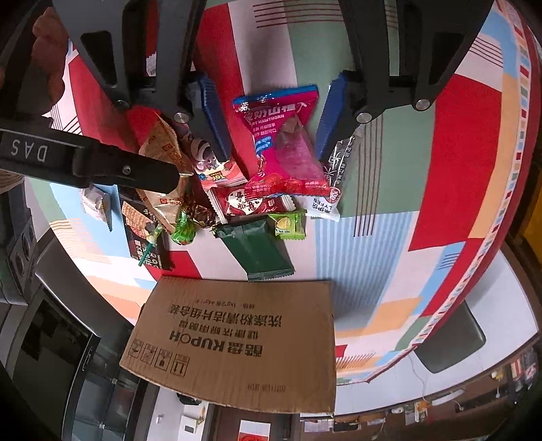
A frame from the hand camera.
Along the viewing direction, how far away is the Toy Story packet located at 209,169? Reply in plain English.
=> The Toy Story packet located at 209,169 sits about 5.8 inches away.
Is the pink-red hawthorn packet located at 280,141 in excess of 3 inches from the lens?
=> yes
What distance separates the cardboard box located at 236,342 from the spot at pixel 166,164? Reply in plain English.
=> ~6.5 inches
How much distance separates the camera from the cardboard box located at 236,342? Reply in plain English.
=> Depth: 6.6 inches.
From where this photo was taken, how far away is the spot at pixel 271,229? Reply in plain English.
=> Depth: 7.0 inches.
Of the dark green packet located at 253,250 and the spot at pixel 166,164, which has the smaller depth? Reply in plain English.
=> Going with the spot at pixel 166,164.
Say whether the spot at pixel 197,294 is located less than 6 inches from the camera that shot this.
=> no
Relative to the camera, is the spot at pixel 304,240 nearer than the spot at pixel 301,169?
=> no
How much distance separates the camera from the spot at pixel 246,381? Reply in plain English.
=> Roughly 5.2 inches from the viewpoint.
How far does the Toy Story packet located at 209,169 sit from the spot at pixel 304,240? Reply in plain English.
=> The distance is about 4.3 inches.
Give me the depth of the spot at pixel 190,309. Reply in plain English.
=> That's 8.0 inches.
